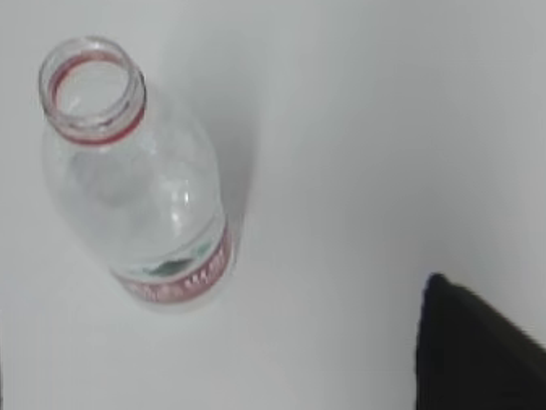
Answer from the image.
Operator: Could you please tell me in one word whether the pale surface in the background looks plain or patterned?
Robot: Plain
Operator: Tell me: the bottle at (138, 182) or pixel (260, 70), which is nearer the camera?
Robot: bottle at (138, 182)
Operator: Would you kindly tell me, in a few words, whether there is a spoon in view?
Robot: No, there isn't.
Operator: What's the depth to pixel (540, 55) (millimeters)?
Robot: 472
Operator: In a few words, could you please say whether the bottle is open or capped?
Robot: Open, without a cap
